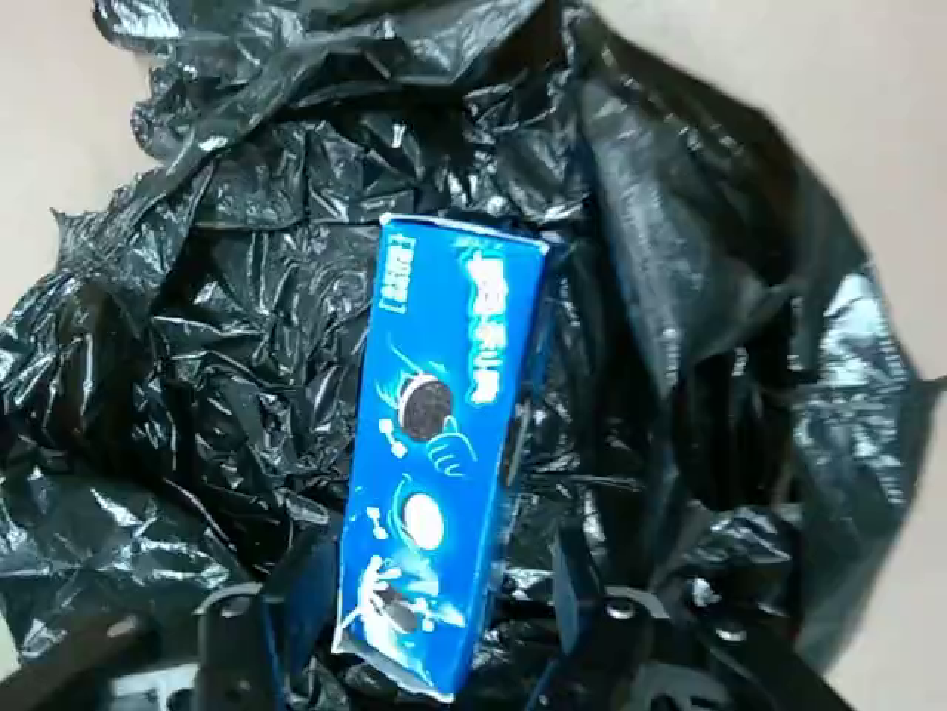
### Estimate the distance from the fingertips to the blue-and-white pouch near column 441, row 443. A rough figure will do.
approximately 4 centimetres

